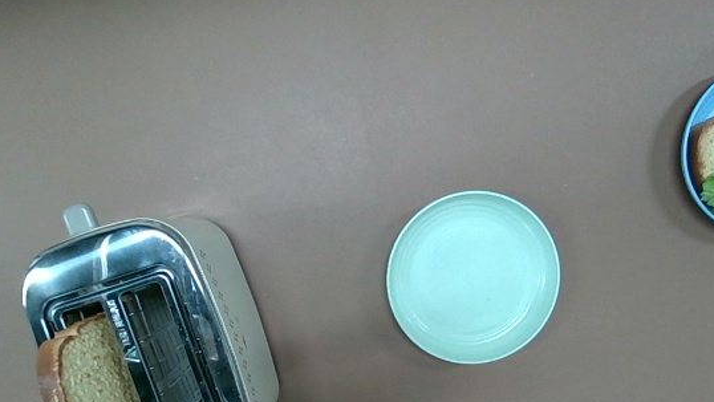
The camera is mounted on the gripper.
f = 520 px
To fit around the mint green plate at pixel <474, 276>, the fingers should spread 0.20 metres.
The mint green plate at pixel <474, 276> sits 0.60 metres from the camera.
